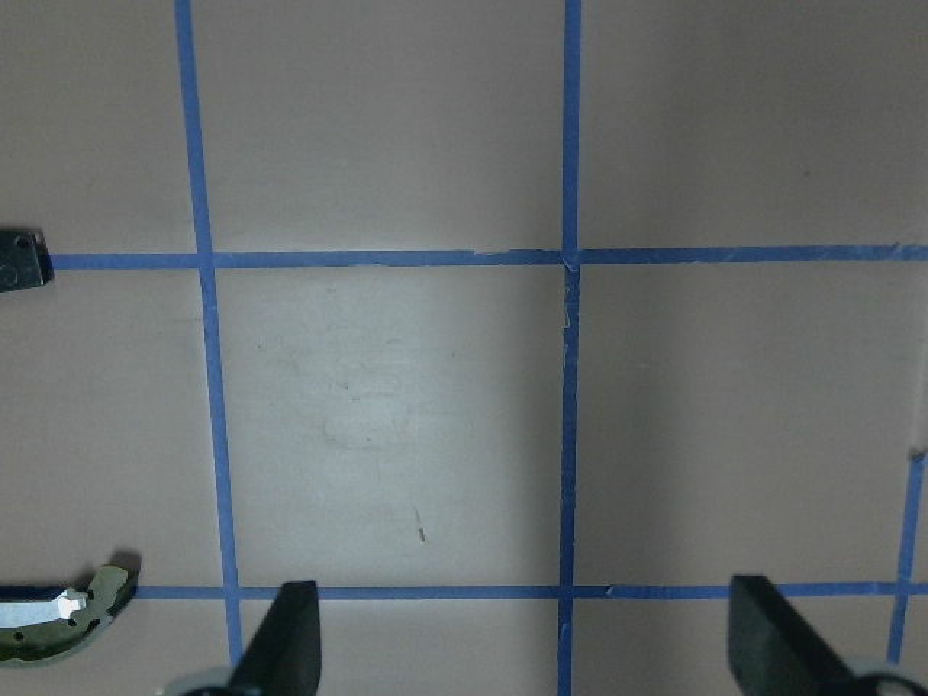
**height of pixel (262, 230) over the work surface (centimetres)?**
0.0

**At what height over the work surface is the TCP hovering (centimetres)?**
29.7

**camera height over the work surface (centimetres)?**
44.3

